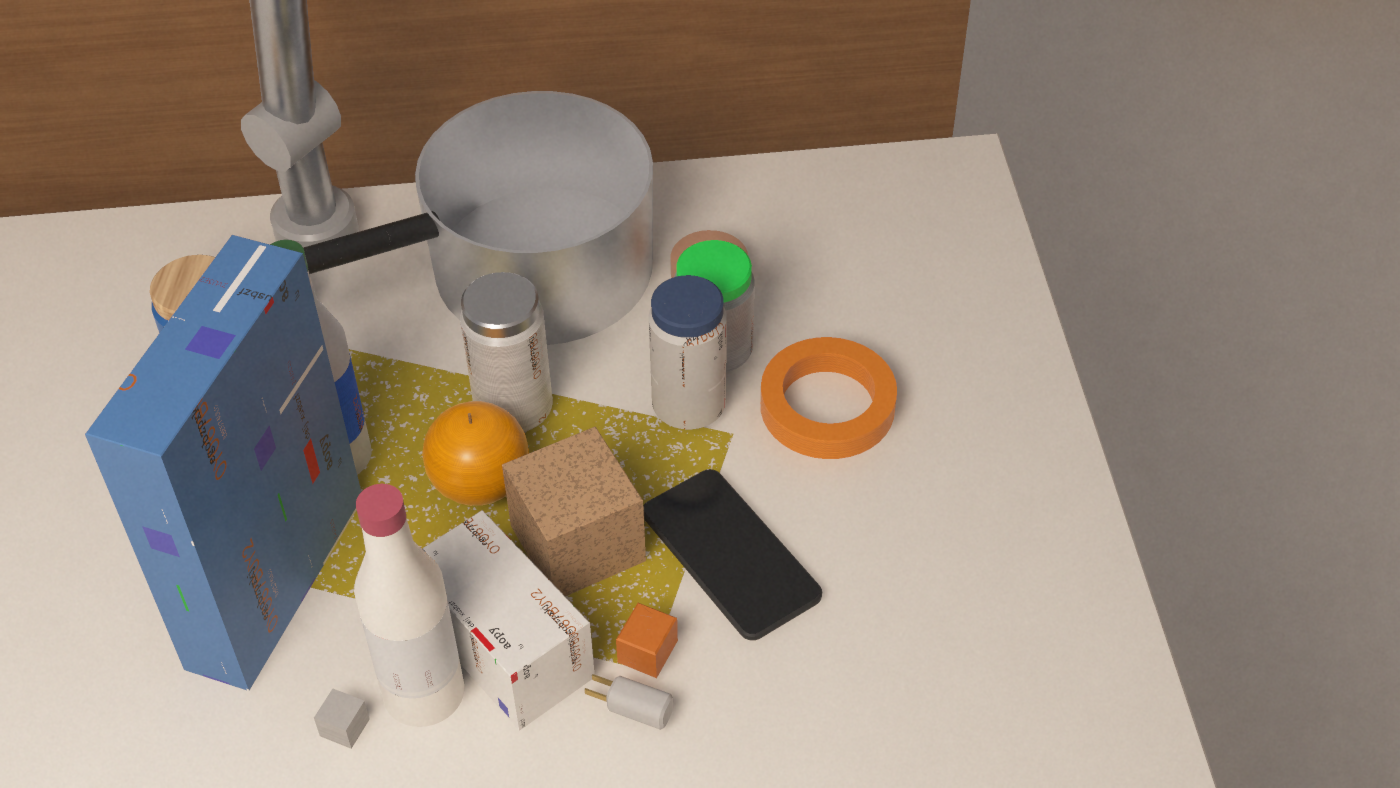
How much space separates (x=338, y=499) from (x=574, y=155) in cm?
41.6

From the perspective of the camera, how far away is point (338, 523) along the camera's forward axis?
1409 millimetres

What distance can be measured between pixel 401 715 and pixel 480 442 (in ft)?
0.711

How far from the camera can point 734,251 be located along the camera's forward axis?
1478 mm

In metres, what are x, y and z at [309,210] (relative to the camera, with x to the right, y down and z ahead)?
(-0.341, -0.160, 1.582)

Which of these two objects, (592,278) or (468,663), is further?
(592,278)

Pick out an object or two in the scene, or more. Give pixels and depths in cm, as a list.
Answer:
- bottle (405, 615): 120.5 cm

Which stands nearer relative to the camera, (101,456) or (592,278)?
(101,456)

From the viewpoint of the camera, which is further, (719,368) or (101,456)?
(719,368)

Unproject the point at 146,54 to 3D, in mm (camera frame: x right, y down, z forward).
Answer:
(-537, -330, 1757)

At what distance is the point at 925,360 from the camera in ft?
5.042

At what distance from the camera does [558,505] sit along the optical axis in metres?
1.340

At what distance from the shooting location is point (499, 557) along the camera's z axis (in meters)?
1.316

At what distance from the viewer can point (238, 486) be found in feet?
4.031

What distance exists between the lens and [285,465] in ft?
4.235

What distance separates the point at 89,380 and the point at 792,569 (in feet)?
2.033

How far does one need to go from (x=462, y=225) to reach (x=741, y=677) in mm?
532

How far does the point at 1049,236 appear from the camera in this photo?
2.917m
